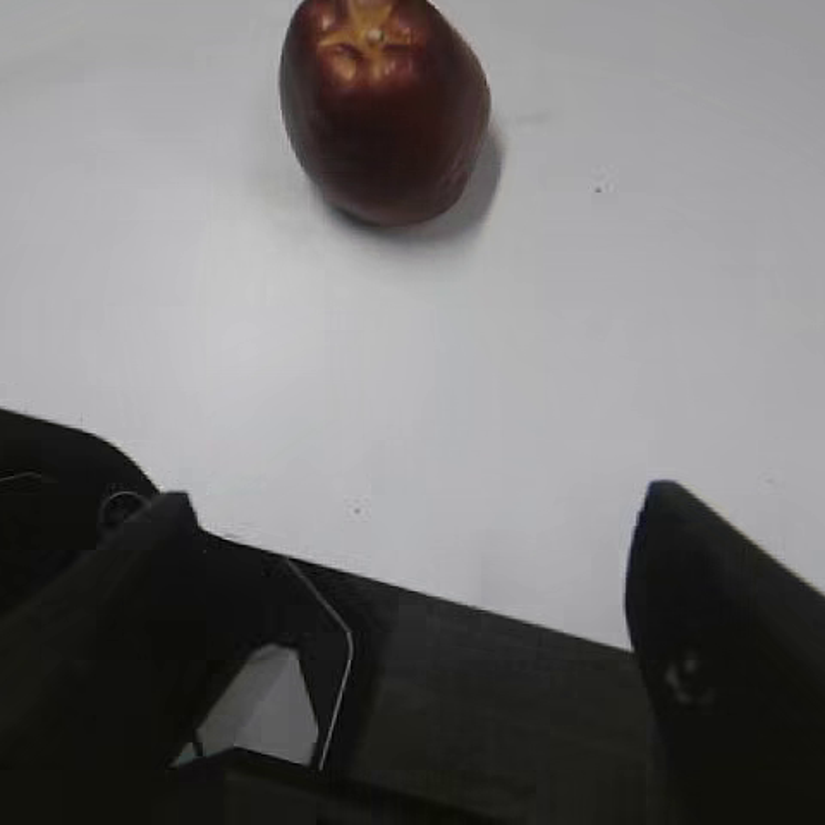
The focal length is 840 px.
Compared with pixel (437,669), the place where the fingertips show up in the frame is higher.
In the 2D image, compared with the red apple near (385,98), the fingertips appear lower.
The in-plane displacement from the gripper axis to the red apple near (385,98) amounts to 1 centimetre left and 5 centimetres up.
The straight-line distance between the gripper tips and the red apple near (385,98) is 18 centimetres.
